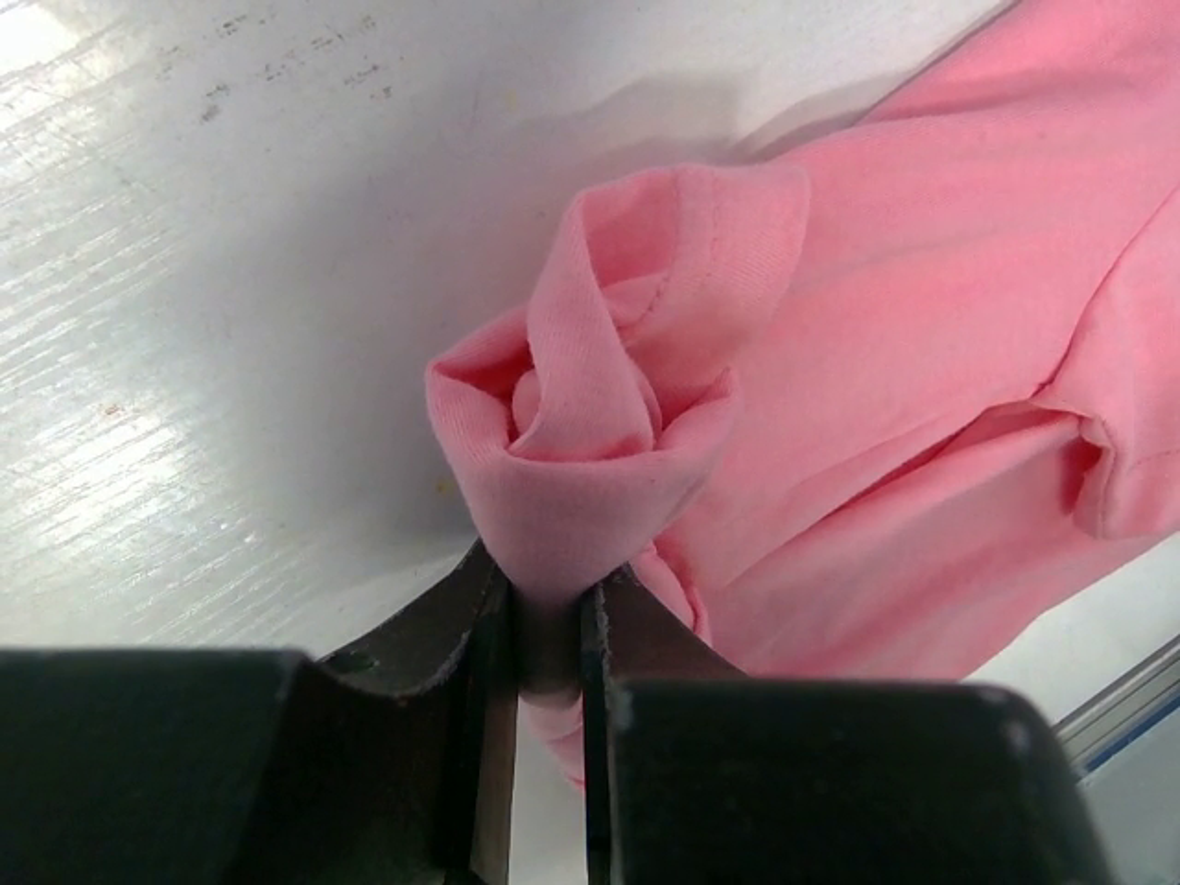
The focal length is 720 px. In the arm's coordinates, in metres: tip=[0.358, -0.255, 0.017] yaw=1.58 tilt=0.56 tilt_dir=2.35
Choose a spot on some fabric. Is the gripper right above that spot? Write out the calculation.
Fabric: pixel (850, 386)
Going straight down, the gripper lands at: (550, 521)
Offset right in the picture: about 0.073 m
Offset up in the picture: about 0.019 m
Picture right, in the arm's axes = (cos(yaw), sin(yaw)) = (cos(1.58), sin(1.58)) = (-0.009, 1.000)
Picture up, in the arm's axes = (-sin(yaw), cos(yaw)) = (-1.000, -0.009)
Move = offset right * picture right + offset up * picture up = 0.073 * (-0.009, 1.000) + 0.019 * (-1.000, -0.009) = (-0.020, 0.073) m
New position = tip + move = (0.358, -0.255) + (-0.020, 0.073) = (0.338, -0.182) m
Distance to move = sqrt((-0.020)^2 + 0.073^2) = 0.076 m
Lined up (within 0.02 m)? 0.076 >= 0.02, so no
